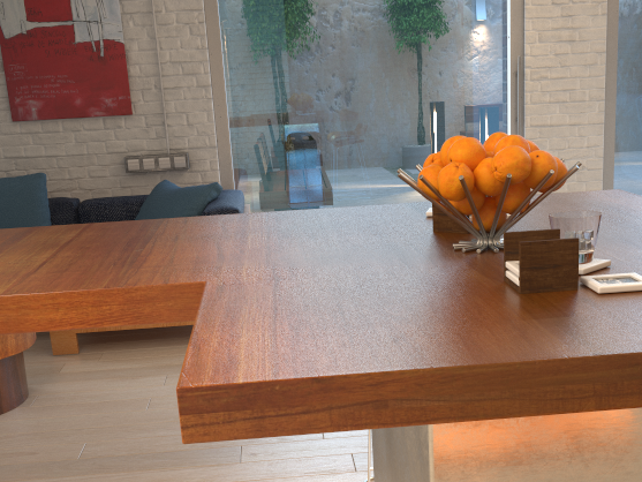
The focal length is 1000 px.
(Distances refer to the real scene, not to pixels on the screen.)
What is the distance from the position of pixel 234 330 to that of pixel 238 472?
2.02 meters

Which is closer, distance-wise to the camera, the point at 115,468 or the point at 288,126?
the point at 115,468

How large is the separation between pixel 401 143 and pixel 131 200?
182 centimetres

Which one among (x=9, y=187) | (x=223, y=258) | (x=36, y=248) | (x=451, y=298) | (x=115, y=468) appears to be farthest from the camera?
(x=9, y=187)

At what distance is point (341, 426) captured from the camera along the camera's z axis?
1212 mm

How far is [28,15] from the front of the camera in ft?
21.4

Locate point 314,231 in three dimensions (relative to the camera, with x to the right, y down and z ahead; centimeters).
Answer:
(-2, -2, 243)

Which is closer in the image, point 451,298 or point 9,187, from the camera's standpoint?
point 451,298

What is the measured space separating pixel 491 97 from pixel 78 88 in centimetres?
265

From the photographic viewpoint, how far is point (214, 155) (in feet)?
22.1

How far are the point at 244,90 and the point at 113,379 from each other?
2704mm

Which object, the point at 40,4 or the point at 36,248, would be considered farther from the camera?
the point at 40,4

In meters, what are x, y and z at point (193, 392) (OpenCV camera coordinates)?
(-0.15, 0.18, 1.20)

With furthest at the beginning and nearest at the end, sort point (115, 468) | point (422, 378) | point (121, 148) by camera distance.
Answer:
point (121, 148) > point (115, 468) > point (422, 378)

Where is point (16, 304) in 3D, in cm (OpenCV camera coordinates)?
(-55, 12, 185)

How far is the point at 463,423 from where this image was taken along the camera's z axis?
1.57 m

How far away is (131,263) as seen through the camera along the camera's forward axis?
212 centimetres

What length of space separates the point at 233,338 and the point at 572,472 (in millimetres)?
609

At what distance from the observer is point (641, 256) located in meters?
1.86

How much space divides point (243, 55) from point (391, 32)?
957 millimetres

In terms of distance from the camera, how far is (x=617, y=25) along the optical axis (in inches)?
267

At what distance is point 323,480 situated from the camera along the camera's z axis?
325 cm

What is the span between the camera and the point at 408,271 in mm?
1846
